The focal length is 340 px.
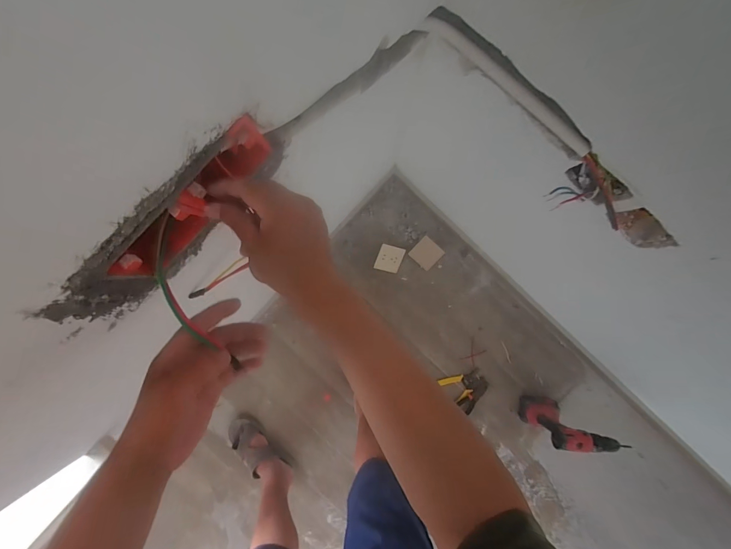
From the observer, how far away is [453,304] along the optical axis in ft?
3.711

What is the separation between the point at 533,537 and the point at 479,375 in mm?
936

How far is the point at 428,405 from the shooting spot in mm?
290

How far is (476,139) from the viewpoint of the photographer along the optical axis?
3.351 feet

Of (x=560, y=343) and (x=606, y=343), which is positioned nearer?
(x=606, y=343)

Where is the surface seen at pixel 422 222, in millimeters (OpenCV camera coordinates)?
(185, -169, 1119)

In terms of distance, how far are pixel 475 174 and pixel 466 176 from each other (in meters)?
0.031

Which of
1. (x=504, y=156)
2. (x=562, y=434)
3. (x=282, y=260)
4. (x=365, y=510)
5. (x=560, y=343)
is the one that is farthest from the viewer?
(x=560, y=343)

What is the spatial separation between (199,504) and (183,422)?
1.128 meters

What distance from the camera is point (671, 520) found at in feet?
3.481

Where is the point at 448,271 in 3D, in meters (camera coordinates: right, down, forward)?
(0.269, -0.010, 1.116)

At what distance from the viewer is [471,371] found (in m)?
1.119

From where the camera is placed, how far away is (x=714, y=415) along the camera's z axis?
29.14 inches

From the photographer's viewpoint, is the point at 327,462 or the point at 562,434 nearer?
the point at 562,434

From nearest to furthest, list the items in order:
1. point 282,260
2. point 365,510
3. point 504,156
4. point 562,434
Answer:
point 282,260 → point 365,510 → point 562,434 → point 504,156

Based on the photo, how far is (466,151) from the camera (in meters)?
1.059

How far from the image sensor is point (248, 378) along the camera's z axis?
44.17 inches

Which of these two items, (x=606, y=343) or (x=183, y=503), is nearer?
(x=606, y=343)

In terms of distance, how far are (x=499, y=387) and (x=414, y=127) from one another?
0.900m

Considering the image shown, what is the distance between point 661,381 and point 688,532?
2.061ft

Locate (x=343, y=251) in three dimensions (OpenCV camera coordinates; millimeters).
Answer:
(-70, -74, 1115)

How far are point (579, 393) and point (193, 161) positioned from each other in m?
1.283

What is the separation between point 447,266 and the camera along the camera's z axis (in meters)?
1.112
